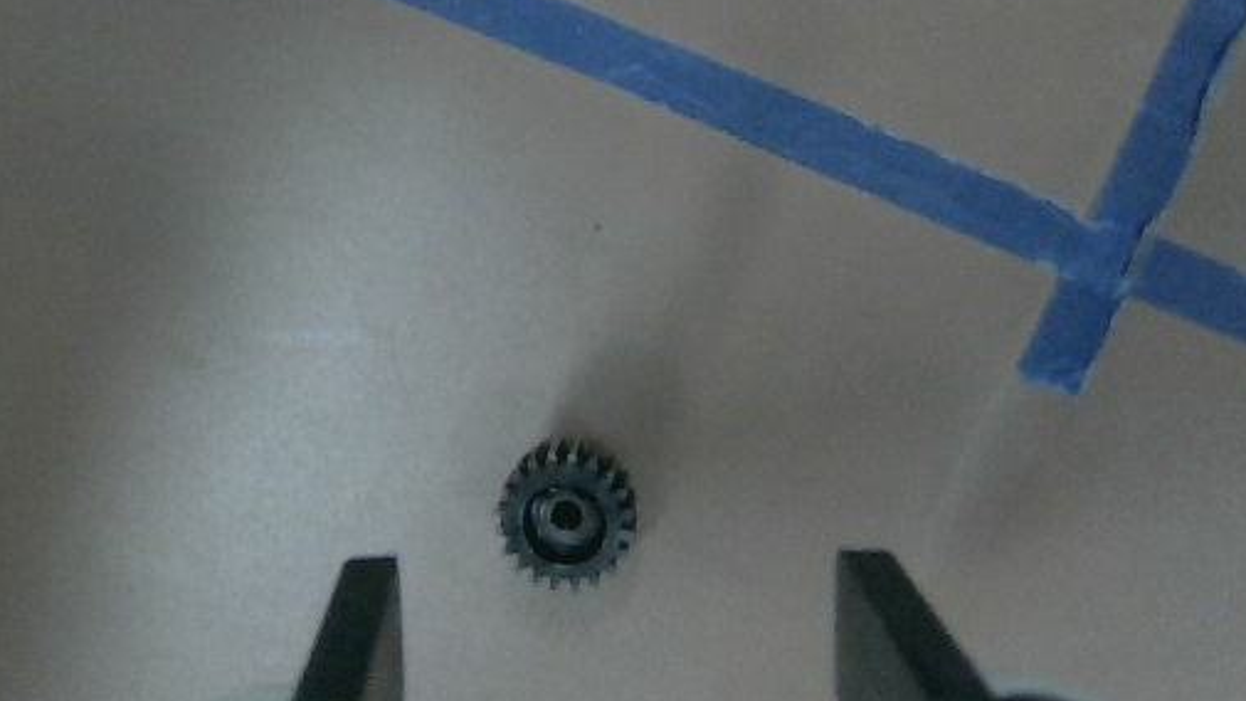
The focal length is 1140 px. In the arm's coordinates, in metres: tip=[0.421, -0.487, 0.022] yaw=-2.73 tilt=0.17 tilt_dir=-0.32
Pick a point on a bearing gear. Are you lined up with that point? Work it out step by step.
Bearing gear: pixel (566, 507)
Going straight down, the gripper lands at: (626, 568)
Gap right in the picture ≈ -0.009 m
Gap up in the picture ≈ 0.010 m
Picture right, in the arm's axes = (cos(yaw), sin(yaw)) = (cos(-2.73), sin(-2.73)) = (-0.916, -0.400)
Picture up, in the arm's axes = (-sin(yaw), cos(yaw)) = (0.400, -0.916)
Move = gap right × picture right + gap up × picture up = -0.009 × (-0.916, -0.400) + 0.010 × (0.400, -0.916) = (0.012, -0.006) m
Goal = tip + move = (0.421, -0.487) + (0.012, -0.006) = (0.433, -0.493) m
Distance to move = √(0.012² + (-0.006)²) = 0.013 m
Lined up (within 0.02 m)? 0.013 < 0.02, so yes
